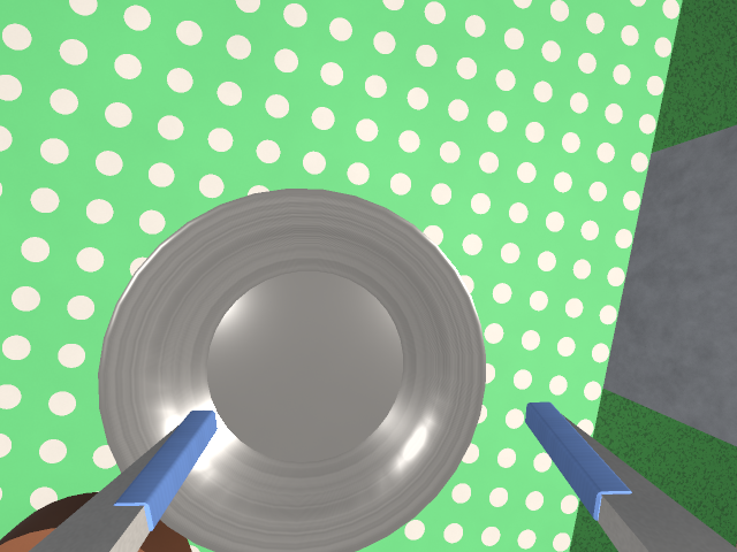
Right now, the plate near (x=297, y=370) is 3.7 inches from the gripper tips.
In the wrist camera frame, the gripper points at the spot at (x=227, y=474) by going down.
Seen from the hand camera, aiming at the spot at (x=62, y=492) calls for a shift down.
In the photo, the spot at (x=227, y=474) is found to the left of the gripper.
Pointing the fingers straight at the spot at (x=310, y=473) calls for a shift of 1.3 inches left and 3.4 inches down.
